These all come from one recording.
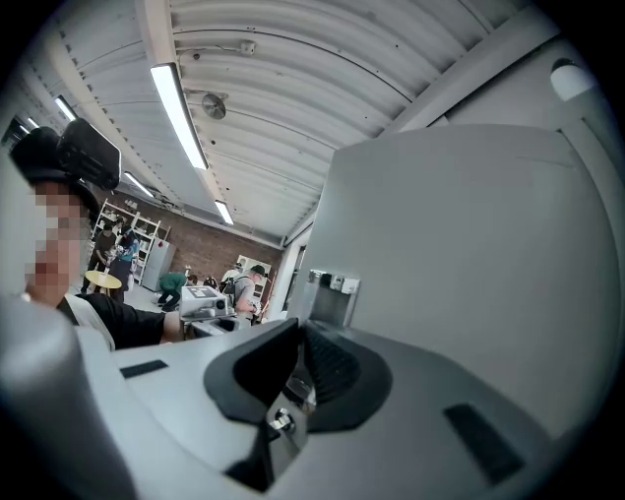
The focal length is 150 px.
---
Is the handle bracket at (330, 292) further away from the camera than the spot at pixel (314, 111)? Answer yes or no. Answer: no
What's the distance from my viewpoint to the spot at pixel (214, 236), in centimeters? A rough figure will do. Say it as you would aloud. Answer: three hundred ninety-one centimetres
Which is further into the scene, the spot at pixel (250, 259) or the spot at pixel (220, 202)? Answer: the spot at pixel (250, 259)
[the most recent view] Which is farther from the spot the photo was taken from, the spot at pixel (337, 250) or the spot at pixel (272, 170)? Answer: the spot at pixel (272, 170)
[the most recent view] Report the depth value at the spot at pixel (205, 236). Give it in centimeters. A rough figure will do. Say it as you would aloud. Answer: three hundred eighty-two centimetres
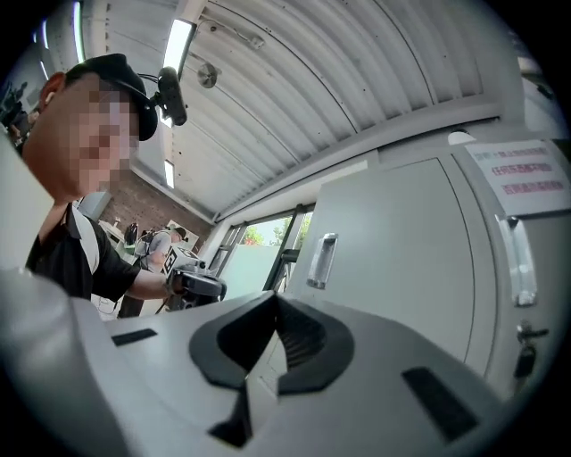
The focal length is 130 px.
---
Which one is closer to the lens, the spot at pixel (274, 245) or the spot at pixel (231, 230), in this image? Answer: the spot at pixel (274, 245)
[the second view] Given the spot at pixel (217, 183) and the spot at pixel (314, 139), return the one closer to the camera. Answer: the spot at pixel (314, 139)
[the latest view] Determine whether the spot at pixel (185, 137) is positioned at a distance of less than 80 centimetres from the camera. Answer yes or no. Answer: no
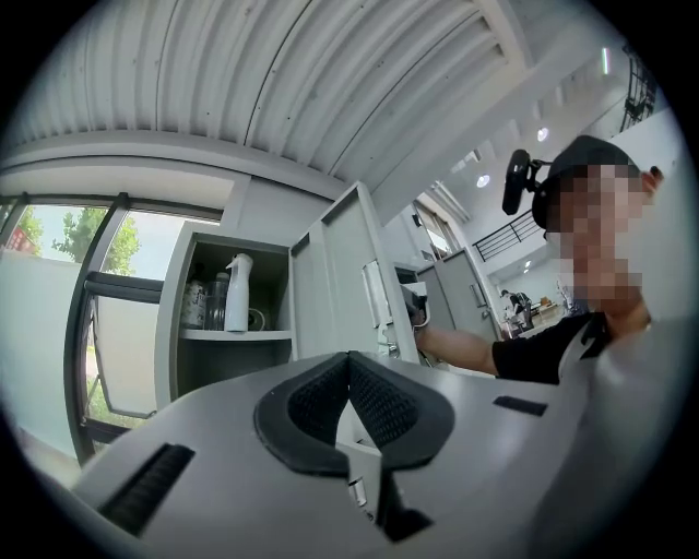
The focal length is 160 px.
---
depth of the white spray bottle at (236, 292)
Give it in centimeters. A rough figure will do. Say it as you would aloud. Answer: thirty-five centimetres
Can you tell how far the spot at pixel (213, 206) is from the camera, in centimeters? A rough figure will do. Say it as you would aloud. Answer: one hundred two centimetres
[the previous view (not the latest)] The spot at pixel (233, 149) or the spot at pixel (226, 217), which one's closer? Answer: the spot at pixel (233, 149)
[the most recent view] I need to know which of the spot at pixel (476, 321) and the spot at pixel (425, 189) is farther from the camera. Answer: the spot at pixel (425, 189)
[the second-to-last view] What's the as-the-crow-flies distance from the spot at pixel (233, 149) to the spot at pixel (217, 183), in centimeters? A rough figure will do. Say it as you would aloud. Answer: one hundred twelve centimetres
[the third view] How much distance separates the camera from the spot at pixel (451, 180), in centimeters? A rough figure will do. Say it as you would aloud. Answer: four hundred ten centimetres
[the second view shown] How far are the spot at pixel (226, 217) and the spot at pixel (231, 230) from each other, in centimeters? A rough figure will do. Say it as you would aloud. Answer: forty centimetres
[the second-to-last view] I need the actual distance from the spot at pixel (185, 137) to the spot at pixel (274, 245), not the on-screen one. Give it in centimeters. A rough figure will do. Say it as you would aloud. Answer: two hundred twenty-two centimetres
